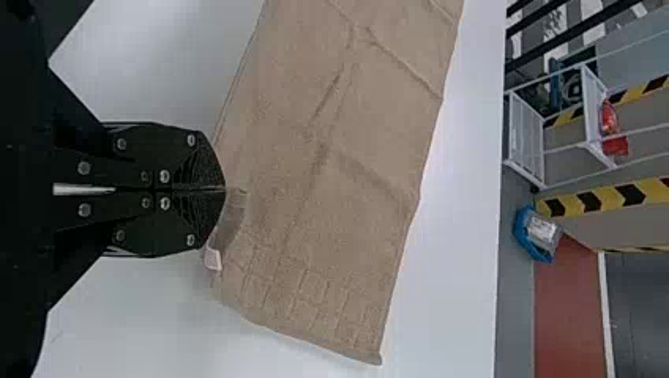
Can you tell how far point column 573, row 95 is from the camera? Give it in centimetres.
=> The depth is 236.6cm.
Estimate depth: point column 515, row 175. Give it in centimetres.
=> About 216.4cm from the camera.
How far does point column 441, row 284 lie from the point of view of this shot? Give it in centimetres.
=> Looks like 46.3cm.
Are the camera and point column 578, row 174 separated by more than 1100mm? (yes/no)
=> yes
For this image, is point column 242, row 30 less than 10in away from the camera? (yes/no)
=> no
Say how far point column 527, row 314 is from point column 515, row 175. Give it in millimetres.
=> Just about 831mm.
